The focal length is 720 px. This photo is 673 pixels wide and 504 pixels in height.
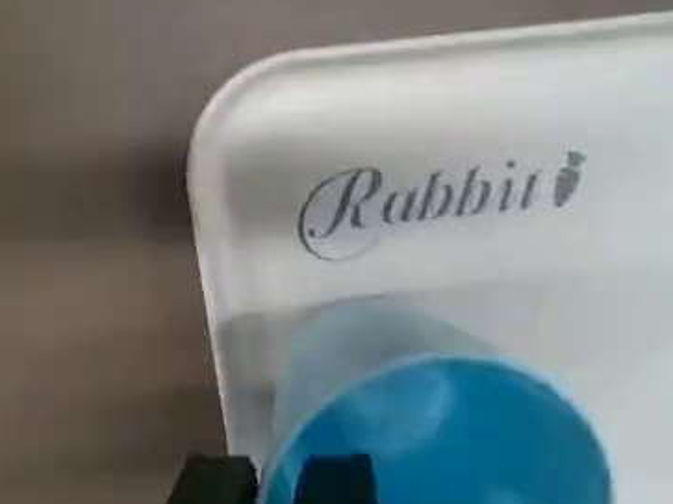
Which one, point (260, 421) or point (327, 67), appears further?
point (260, 421)

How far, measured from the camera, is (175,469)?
9.24 inches

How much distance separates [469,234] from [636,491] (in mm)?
109

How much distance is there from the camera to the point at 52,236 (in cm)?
21.7

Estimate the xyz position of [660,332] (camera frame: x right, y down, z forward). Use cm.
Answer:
(10.4, 2.6, 23.0)

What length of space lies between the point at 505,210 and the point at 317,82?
0.223 ft

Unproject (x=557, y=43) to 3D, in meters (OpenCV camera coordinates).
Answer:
(0.063, -0.060, 0.208)

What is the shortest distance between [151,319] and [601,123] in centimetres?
14.9

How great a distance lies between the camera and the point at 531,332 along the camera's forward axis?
0.749ft

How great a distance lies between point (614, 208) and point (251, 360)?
12.2 centimetres

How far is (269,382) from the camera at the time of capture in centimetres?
22.8

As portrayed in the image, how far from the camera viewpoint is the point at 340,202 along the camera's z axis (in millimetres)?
216

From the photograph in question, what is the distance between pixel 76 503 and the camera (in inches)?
9.29

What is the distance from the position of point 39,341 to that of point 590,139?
7.10 inches

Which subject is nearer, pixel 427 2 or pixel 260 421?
pixel 427 2

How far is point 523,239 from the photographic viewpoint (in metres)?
0.221

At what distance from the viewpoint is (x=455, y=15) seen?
8.18 inches

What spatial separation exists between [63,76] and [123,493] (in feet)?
0.442

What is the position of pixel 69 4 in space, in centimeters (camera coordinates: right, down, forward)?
(-7.6, -7.0, 20.3)

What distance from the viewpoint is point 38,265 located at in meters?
0.218
